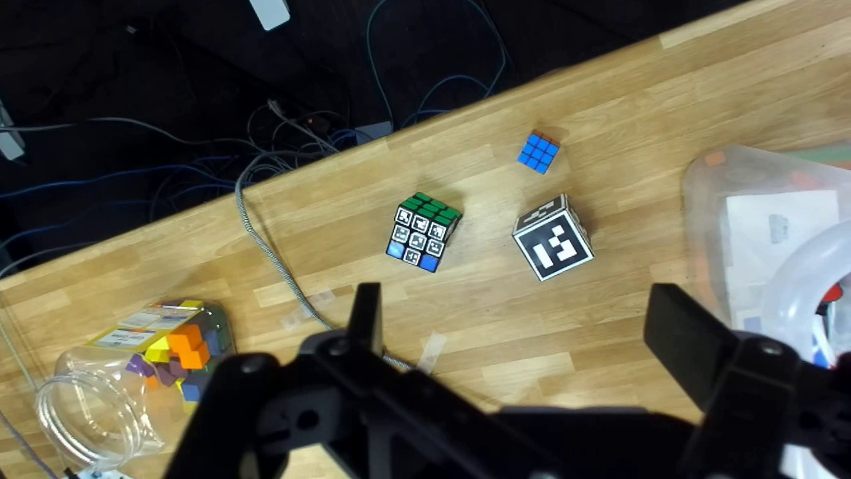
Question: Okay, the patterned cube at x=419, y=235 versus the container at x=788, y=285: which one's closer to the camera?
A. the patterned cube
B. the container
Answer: B

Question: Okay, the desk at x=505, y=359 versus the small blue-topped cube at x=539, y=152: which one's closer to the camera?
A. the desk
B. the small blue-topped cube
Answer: B

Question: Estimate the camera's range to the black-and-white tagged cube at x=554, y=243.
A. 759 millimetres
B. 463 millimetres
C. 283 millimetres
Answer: B

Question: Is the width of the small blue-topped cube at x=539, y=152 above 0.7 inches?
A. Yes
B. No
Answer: A

